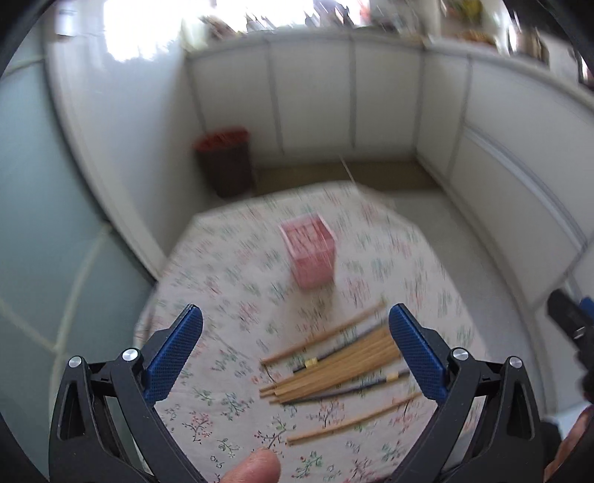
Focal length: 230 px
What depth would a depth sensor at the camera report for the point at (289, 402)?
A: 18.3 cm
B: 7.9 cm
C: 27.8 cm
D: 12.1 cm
C: 27.8 cm
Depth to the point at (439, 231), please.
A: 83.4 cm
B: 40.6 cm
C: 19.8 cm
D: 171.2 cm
A: 83.4 cm
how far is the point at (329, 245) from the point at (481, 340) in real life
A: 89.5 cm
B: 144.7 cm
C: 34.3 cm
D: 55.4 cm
C: 34.3 cm
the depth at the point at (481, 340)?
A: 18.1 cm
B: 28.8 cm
B: 28.8 cm
